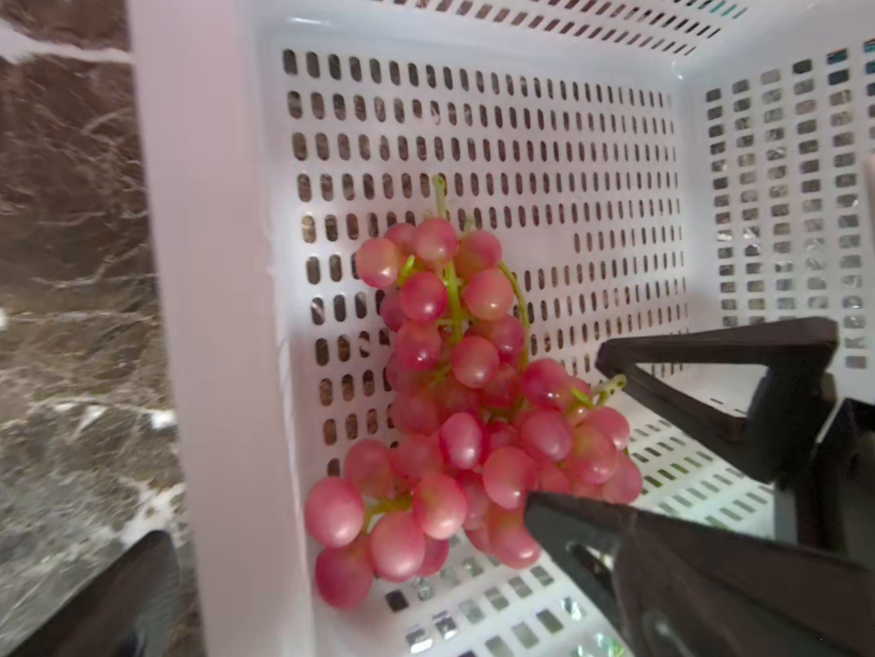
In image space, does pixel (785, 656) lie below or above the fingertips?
below
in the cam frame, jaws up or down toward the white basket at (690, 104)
up
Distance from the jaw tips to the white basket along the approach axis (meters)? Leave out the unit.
0.257
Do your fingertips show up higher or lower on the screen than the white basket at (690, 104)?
lower
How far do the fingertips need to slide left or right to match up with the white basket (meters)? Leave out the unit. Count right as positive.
+0.198
